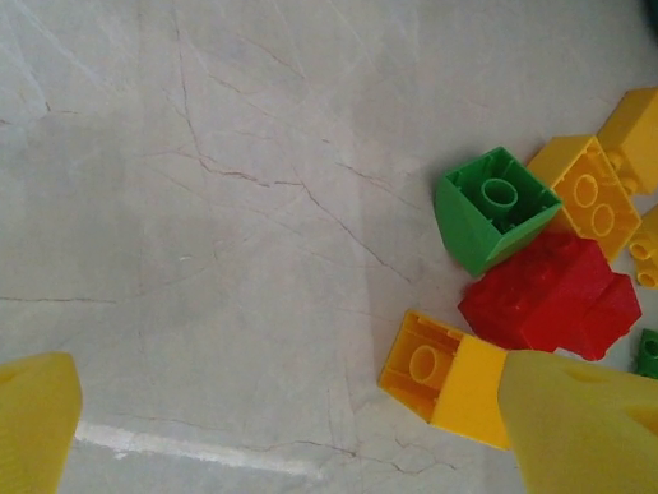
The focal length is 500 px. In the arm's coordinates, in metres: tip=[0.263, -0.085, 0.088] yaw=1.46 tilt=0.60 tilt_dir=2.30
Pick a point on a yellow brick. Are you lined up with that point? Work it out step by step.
Yellow brick: at (644, 135)
Spot straight below the gripper: (191, 297)
Gap right in the image ≈ 0.196 m
Gap up in the image ≈ 0.055 m
Image right, in the arm's axes = (cos(yaw), sin(yaw)) = (cos(1.46), sin(1.46)) = (0.111, 0.994)
Image up, in the arm's axes = (-sin(yaw), cos(yaw)) = (-0.994, 0.111)
Move = gap right × image right + gap up × image up = 0.196 × (0.111, 0.994) + 0.055 × (-0.994, 0.111) = (-0.033, 0.201) m
Target = tip + move = (0.263, -0.085) + (-0.033, 0.201) = (0.230, 0.116) m
Distance to move = √((-0.033)² + 0.201²) = 0.204 m
Lined up (within 0.02 m)? 0.204 ≥ 0.02, so no
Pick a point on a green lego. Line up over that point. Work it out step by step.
Green lego: at (491, 203)
Spot straight below the gripper: (191, 297)
Gap right in the image ≈ 0.101 m
Gap up in the image ≈ 0.028 m
Image right, in the arm's axes = (cos(yaw), sin(yaw)) = (cos(1.46), sin(1.46)) = (0.111, 0.994)
Image up, in the arm's axes = (-sin(yaw), cos(yaw)) = (-0.994, 0.111)
Move = gap right × image right + gap up × image up = 0.101 × (0.111, 0.994) + 0.028 × (-0.994, 0.111) = (-0.017, 0.104) m
Target = tip + move = (0.263, -0.085) + (-0.017, 0.104) = (0.246, 0.019) m
Distance to move = √((-0.017)² + 0.104²) = 0.105 m
Lined up to begin with (within 0.02 m)? 0.105 ≥ 0.02, so no
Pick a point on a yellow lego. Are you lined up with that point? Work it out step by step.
Yellow lego: at (440, 372)
Spot straight below the gripper: (191, 297)
Gap right in the image ≈ 0.076 m
Gap up in the image ≈ -0.027 m
Image right, in the arm's axes = (cos(yaw), sin(yaw)) = (cos(1.46), sin(1.46)) = (0.111, 0.994)
Image up, in the arm's axes = (-sin(yaw), cos(yaw)) = (-0.994, 0.111)
Move = gap right × image right + gap up × image up = 0.076 × (0.111, 0.994) + (-0.027) × (-0.994, 0.111) = (0.035, 0.073) m
Target = tip + move = (0.263, -0.085) + (0.035, 0.073) = (0.298, -0.012) m
Distance to move = √(0.035² + 0.073²) = 0.081 m
Lined up (within 0.02 m)? 0.081 ≥ 0.02, so no
